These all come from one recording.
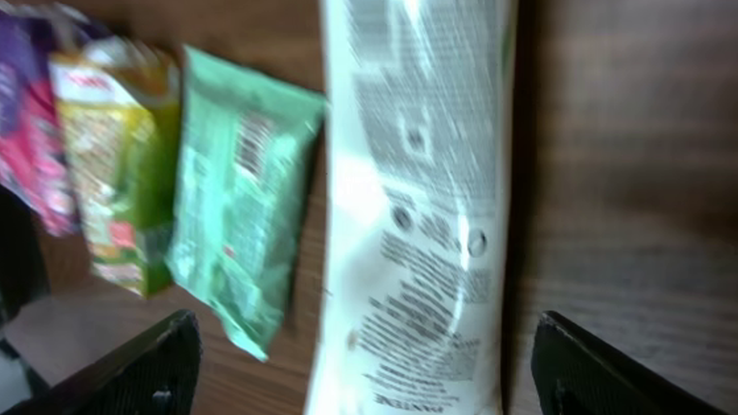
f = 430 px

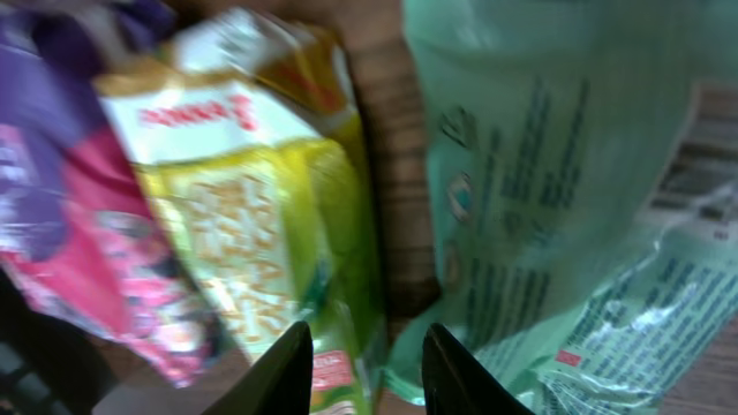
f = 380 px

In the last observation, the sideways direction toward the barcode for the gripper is right.
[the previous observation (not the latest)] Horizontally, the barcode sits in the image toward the left.
